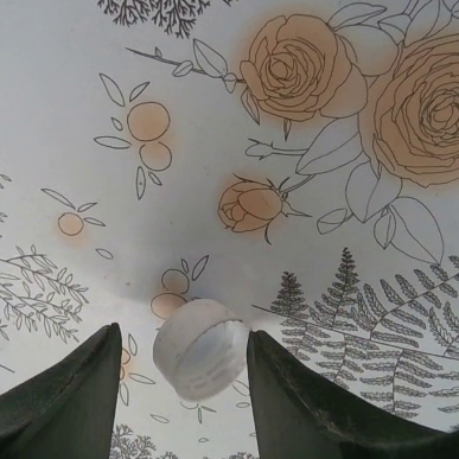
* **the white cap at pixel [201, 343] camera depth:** 13.6 centimetres
